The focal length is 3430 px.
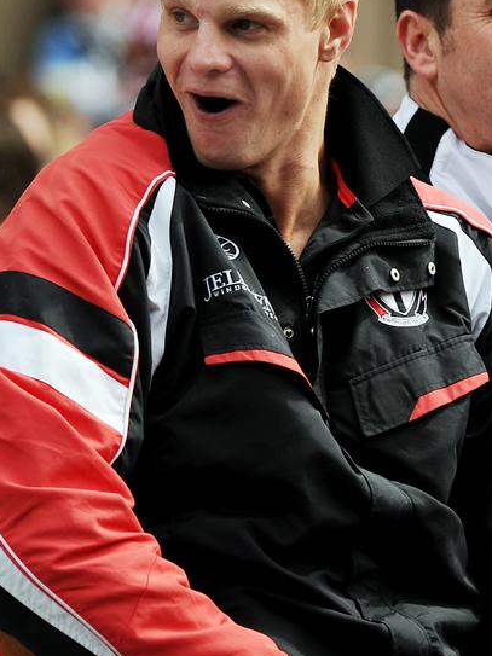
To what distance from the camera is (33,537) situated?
13.6ft

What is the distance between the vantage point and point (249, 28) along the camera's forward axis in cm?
478

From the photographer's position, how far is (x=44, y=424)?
420cm

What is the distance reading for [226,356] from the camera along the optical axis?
14.8 feet

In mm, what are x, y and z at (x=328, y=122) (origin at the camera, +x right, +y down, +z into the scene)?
(128, -319, 5325)

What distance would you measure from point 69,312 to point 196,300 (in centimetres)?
29

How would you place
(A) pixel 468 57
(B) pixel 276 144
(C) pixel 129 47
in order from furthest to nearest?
1. (C) pixel 129 47
2. (A) pixel 468 57
3. (B) pixel 276 144

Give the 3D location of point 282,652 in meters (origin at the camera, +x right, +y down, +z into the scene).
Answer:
(0.05, 0.41, 4.28)

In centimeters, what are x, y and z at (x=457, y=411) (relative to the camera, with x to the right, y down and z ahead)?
(30, 12, 490)

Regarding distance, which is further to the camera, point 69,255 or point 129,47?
point 129,47

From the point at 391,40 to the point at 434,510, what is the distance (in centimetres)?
1377

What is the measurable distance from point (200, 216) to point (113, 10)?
12909 millimetres

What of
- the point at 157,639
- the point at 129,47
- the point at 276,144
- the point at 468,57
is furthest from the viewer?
the point at 129,47

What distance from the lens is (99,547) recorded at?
4.16 metres

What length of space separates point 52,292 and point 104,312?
0.07 meters

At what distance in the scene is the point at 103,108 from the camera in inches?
653

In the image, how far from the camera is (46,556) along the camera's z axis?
4138mm

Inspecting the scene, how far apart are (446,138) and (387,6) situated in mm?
12700

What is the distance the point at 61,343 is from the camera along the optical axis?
4.26 meters

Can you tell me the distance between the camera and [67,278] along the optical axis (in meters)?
4.33

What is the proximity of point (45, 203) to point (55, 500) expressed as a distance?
496 mm

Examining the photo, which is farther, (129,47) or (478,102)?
(129,47)

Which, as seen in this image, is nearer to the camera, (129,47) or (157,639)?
(157,639)
